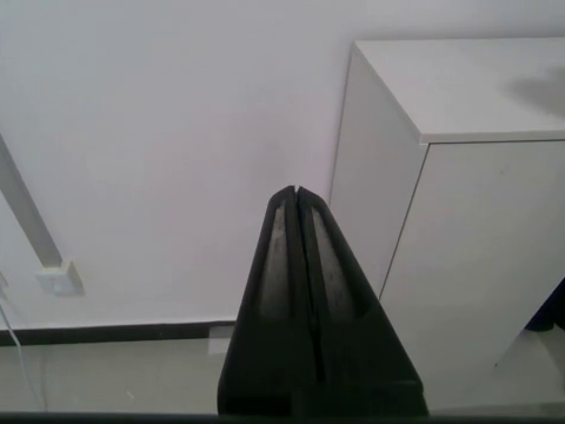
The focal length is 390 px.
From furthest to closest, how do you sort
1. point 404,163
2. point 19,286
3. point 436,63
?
point 19,286
point 436,63
point 404,163

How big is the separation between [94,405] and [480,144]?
2.799 feet

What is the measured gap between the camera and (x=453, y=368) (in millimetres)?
592

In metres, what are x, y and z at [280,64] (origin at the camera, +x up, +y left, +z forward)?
(0.192, 0.003, 0.502)

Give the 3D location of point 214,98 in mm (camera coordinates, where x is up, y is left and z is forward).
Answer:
(156, 93, 525)

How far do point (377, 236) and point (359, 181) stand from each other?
3.41 inches

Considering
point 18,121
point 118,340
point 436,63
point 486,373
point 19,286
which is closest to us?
point 436,63

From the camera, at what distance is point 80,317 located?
0.833 meters

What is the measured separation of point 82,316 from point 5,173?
0.400m

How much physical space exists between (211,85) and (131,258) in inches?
15.03

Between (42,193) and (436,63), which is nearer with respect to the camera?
(436,63)

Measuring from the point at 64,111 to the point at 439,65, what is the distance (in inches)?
18.69

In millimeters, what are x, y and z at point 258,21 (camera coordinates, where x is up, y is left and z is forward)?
(231, 30, 467)

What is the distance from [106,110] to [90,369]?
629 mm

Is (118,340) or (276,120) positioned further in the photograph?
(118,340)

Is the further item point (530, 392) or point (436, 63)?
point (530, 392)

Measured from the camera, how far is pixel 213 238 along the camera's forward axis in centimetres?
70.3

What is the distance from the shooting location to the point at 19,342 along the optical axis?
0.867 metres

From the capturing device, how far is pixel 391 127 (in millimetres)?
367

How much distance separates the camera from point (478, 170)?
12.56 inches

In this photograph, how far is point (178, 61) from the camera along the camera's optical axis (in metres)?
0.488

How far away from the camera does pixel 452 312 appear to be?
46.9 centimetres

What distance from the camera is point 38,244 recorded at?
65.3 centimetres
